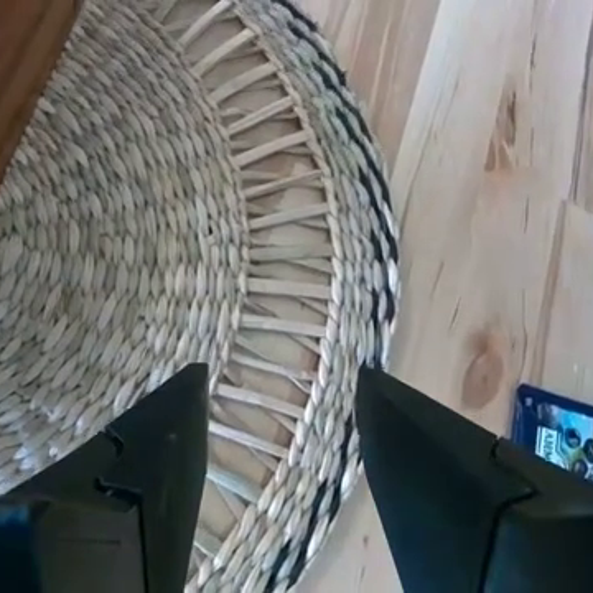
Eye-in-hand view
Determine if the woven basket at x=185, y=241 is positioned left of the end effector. Yes
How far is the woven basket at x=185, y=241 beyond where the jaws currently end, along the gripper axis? 105 mm
